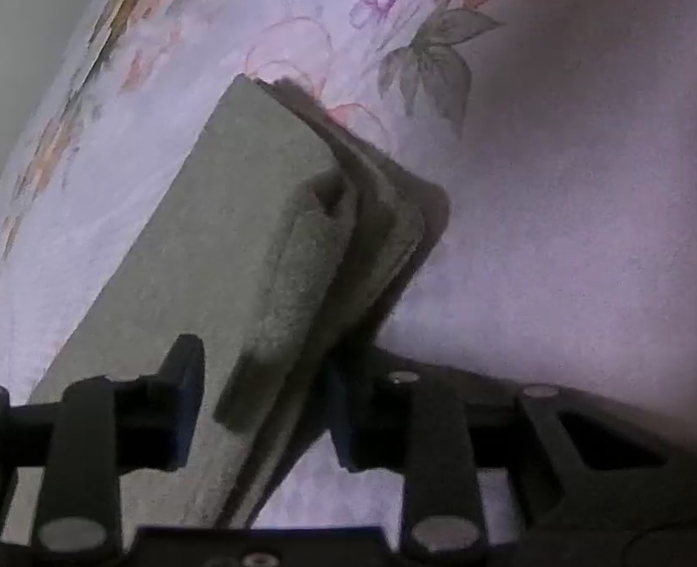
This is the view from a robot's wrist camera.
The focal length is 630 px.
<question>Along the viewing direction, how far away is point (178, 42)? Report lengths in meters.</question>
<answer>0.389</answer>
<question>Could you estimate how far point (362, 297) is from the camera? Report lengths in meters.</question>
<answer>0.141</answer>
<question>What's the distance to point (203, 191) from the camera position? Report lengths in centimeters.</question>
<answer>20.9</answer>
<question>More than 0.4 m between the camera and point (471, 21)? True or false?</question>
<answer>False.</answer>
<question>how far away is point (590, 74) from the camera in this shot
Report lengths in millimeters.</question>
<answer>128</answer>
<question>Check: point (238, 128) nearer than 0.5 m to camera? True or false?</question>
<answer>True.</answer>
